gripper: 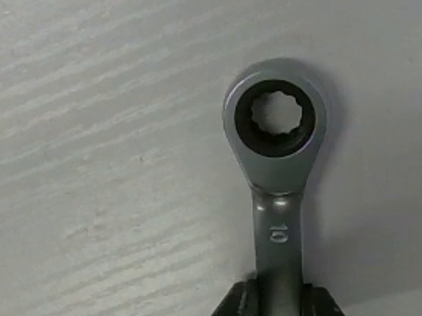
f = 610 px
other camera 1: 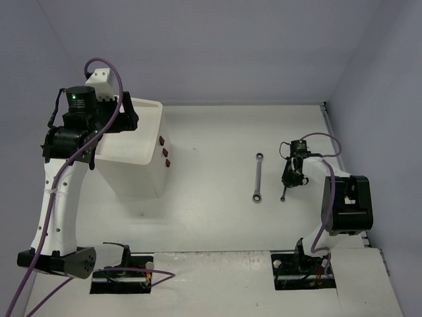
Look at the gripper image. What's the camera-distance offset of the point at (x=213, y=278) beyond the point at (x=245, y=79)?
21 mm farther.
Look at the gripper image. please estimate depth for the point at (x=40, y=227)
142 mm or so.
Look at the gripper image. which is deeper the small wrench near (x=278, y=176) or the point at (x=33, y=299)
I'd go with the point at (x=33, y=299).
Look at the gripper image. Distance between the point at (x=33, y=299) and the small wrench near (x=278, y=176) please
It's about 70 mm.
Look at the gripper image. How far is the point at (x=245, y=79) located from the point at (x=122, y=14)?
Around 26 mm.
